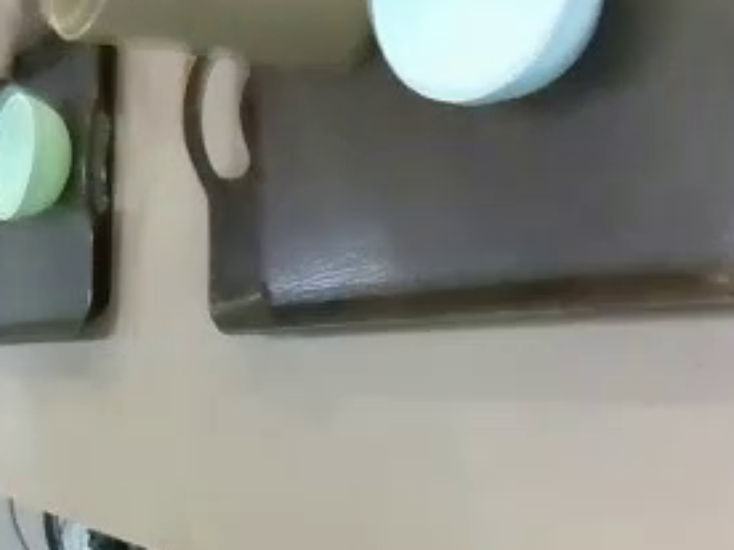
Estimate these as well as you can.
farther from lens, the spot at pixel (x=557, y=203) or the spot at pixel (x=235, y=301): spot at pixel (x=235, y=301)
farther from lens, the spot at pixel (x=607, y=235) or the spot at pixel (x=245, y=285): spot at pixel (x=245, y=285)
farther from lens, the spot at pixel (x=445, y=14) or the spot at pixel (x=277, y=102): spot at pixel (x=277, y=102)
the spot at pixel (x=671, y=30) depth (centimeters): 37.9
distance between the spot at pixel (x=235, y=301) and the spot at pixel (x=607, y=235) (centimeters): 26.3
the spot at pixel (x=671, y=30) distance from the spot at pixel (x=557, y=203) (centimeters): 9.1
distance the spot at pixel (x=277, y=102) to the spot at pixel (x=245, y=285) (centimeters): 11.4
